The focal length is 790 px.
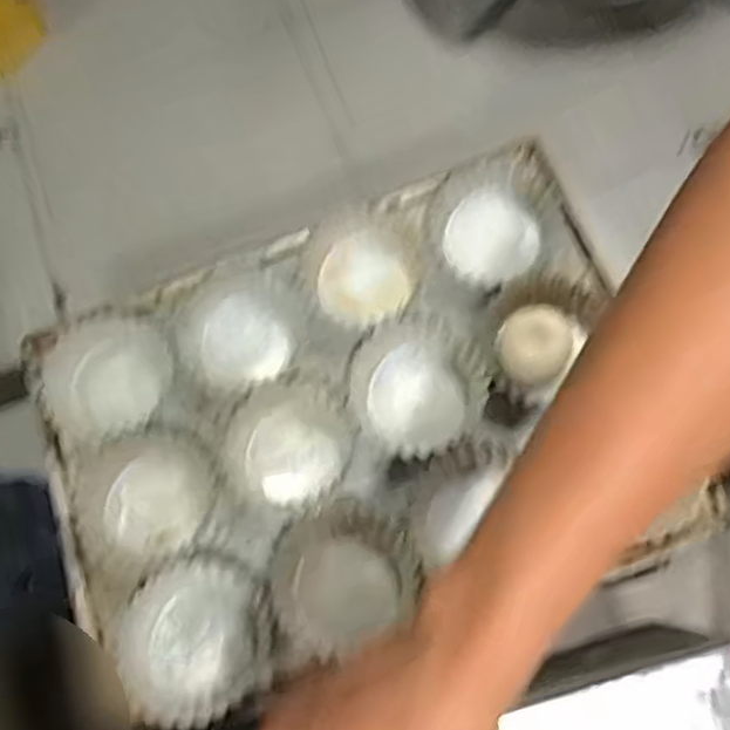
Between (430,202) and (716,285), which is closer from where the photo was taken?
(716,285)

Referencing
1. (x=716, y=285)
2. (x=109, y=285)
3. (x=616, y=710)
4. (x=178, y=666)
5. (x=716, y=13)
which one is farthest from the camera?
(x=109, y=285)

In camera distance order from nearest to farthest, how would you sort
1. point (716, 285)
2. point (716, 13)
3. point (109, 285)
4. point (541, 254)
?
point (716, 285) < point (541, 254) < point (716, 13) < point (109, 285)

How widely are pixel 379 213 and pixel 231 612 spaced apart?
1.068ft

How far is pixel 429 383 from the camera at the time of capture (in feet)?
1.963

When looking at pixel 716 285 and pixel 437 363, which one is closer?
pixel 716 285

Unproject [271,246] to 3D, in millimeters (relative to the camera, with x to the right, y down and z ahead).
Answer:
(-76, -96, 644)

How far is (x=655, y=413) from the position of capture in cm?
29.9

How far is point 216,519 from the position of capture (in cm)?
58.5

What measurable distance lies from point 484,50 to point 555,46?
0.151 metres

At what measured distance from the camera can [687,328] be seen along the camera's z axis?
0.297m

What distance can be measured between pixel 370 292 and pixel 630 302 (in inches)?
13.42

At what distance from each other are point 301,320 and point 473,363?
13.9 cm

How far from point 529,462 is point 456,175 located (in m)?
0.359

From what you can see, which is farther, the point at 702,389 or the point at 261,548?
the point at 261,548

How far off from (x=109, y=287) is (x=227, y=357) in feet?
4.697

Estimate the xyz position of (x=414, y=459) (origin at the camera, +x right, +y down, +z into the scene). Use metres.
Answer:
(0.035, 0.068, 0.564)

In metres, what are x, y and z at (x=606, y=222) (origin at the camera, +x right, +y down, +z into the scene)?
(0.449, -0.266, 1.465)

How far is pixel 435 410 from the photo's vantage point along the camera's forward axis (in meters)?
0.597

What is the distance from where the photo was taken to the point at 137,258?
1972 mm

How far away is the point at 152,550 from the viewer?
1.905 ft

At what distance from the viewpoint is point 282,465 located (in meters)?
0.592

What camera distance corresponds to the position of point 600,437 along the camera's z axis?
307 millimetres
